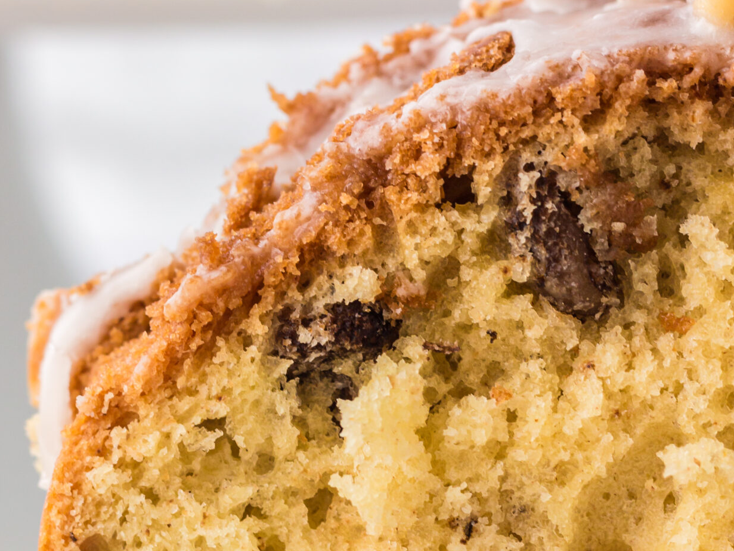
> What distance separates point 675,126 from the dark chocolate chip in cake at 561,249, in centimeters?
Roughly 1.2 cm
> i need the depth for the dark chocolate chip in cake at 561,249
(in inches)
Roughly 7.9 in
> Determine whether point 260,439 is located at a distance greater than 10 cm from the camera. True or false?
True
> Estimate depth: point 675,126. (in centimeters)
Roughly 19.9 cm
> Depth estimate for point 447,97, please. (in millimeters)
Roughly 200 mm
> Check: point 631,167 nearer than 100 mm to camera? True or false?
False
